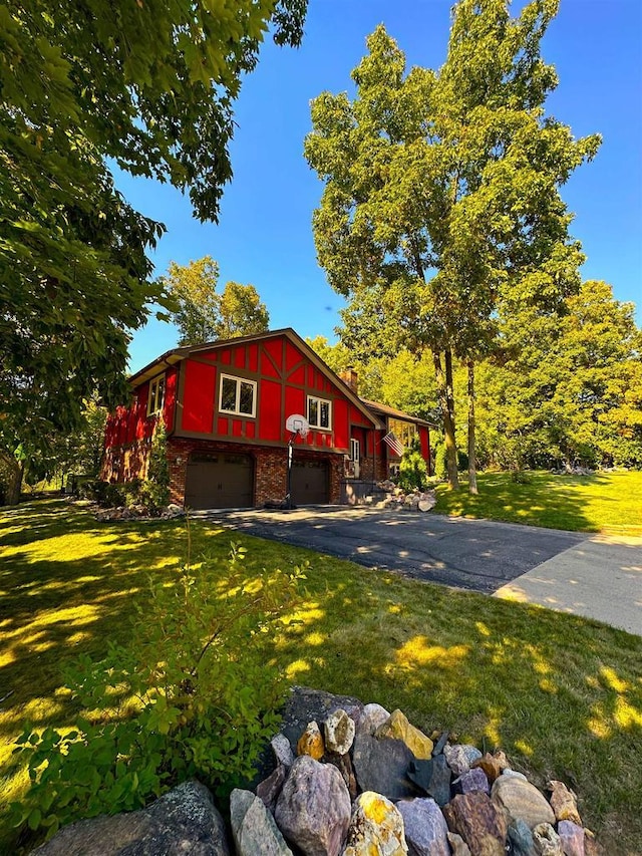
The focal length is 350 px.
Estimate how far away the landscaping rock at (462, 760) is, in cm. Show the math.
Endpoints: (443, 753), (482, 753)
Physical span ≈ 23.6 cm
Apparent span = 482 − 443 = 39 px
Depth = focal length × physical span ÷ apparent span = 350 × 23.6 ÷ 39 = 211.8 cm
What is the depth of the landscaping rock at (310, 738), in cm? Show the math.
Endpoints: (314, 721), (314, 759)
Physical span ≈ 22.0 cm
Apparent span = 759 − 721 = 38 px
Depth = focal length × physical span ÷ apparent span = 350 × 22.0 ÷ 38 = 202.6 cm
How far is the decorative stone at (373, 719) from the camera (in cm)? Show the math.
Endpoints: (359, 717), (390, 717)
Physical span ≈ 19.9 cm
Apparent span = 390 − 359 = 31 px
Depth = focal length × physical span ÷ apparent span = 350 × 19.9 ÷ 31 = 224.7 cm
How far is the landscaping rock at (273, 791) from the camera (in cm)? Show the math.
Endpoints: (281, 764), (265, 806)
Physical span ≈ 22.5 cm
Apparent span = √((281 − 265)² + (806 − 764)²) = 45 px
Depth = focal length × physical span ÷ apparent span = 350 × 22.5 ÷ 45 = 175.0 cm
